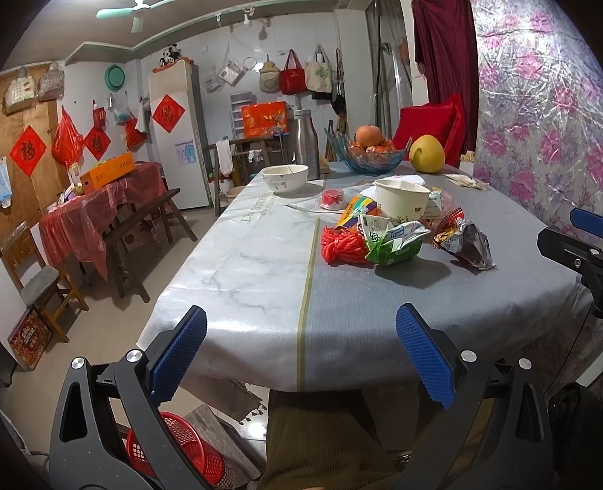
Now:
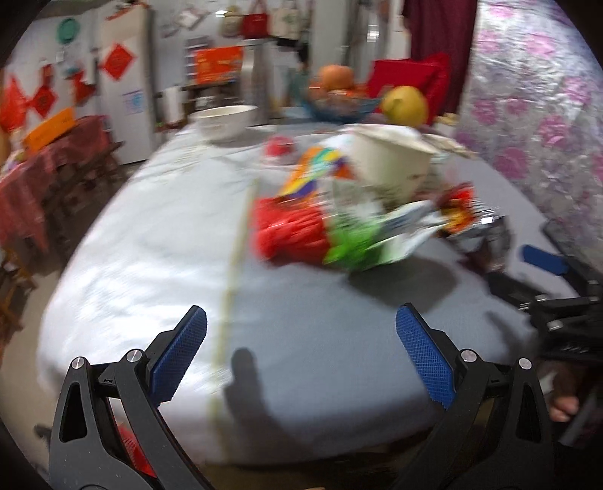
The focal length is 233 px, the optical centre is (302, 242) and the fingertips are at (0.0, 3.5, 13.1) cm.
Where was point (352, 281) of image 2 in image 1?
[380, 271]
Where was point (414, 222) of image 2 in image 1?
[409, 232]
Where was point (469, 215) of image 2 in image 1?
[455, 228]
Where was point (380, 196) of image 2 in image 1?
[396, 223]
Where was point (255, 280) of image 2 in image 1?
[323, 273]
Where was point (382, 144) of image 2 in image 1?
[395, 191]
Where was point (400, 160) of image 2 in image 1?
[406, 200]
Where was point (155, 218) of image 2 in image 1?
[248, 243]
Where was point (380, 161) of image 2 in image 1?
[394, 203]
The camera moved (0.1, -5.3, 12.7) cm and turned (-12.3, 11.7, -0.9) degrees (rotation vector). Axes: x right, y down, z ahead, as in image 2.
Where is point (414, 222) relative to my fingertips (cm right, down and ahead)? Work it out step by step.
Match in image 1: (409, 232)
Lens distortion: too large to triangulate
Estimated depth ≈ 14.5 cm
Right of the camera ≈ 7.6 cm
Down from the camera ≈ -1.3 cm
Offset = (right, down, depth) - fingertips = (7.6, -1.3, 14.5) - (0.0, 3.5, 13.1) = (7.6, -4.8, 1.4) cm
Between the fingers? no
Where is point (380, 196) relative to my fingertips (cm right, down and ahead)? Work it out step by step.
Match in image 1: (396, 223)
Lens distortion: too large to triangulate
Estimated depth ≈ 21.0 cm
Right of the camera ≈ 7.4 cm
Down from the camera ≈ -4.4 cm
Offset = (right, down, depth) - fingertips = (7.4, -4.4, 21.0) - (0.0, 3.5, 13.1) = (7.4, -7.9, 7.9) cm
Between the fingers? no
